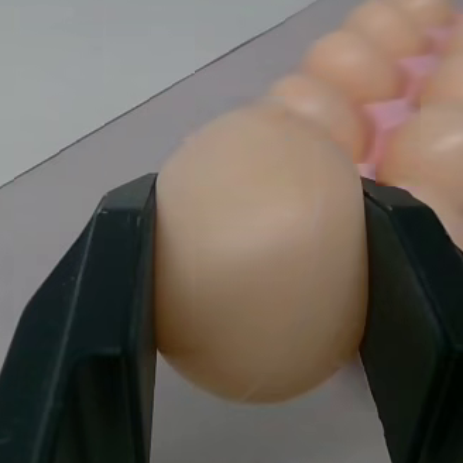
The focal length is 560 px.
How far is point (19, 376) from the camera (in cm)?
6.2
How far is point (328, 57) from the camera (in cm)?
22.7
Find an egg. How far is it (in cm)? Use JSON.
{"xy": [259, 240], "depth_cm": 7.5}
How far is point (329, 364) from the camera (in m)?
0.080
